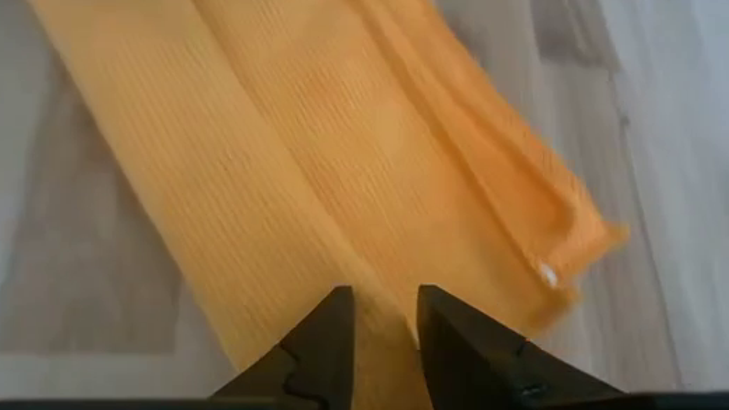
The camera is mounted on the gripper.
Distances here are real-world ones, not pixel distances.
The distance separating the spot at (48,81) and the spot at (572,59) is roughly 0.199 meters.
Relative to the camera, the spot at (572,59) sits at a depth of 0.199 meters.
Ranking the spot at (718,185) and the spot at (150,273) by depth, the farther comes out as the spot at (718,185).
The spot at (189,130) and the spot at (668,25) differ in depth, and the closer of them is the spot at (189,130).
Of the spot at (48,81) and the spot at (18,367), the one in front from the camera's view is the spot at (18,367).
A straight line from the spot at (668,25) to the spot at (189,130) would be 0.221 meters long.
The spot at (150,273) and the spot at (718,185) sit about 0.220 meters from each other.
